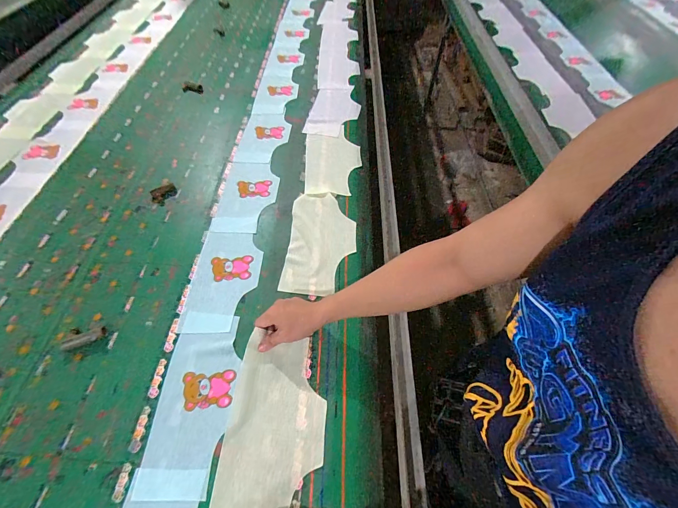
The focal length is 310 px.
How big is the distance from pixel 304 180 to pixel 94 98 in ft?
2.495

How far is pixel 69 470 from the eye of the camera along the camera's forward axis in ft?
1.511

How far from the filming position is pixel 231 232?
0.717m

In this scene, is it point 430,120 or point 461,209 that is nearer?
point 461,209

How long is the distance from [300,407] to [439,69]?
244.2cm

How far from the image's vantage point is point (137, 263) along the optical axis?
2.179 ft

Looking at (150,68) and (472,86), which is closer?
(150,68)

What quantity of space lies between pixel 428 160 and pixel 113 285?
2.208 m

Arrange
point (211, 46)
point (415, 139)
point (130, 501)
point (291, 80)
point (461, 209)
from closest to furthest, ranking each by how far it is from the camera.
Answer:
1. point (130, 501)
2. point (291, 80)
3. point (211, 46)
4. point (461, 209)
5. point (415, 139)

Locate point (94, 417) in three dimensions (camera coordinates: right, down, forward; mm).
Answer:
(-390, 261, 501)

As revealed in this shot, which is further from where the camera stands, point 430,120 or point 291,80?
point 430,120

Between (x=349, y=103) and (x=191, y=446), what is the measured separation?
0.969 m

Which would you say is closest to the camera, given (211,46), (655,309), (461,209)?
(655,309)

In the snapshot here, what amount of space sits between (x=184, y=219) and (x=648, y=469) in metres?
0.803

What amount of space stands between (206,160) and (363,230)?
469mm

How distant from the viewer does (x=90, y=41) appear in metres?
1.189

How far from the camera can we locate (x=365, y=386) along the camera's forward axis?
1.782 ft

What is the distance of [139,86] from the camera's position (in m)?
1.041

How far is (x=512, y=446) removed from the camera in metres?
0.305

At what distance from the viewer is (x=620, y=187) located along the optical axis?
214 millimetres

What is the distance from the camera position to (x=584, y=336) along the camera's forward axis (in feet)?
0.827

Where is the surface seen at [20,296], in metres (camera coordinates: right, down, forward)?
(-0.620, 0.082, 0.613)

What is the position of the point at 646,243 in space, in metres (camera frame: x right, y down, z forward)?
(0.197, -0.007, 0.201)
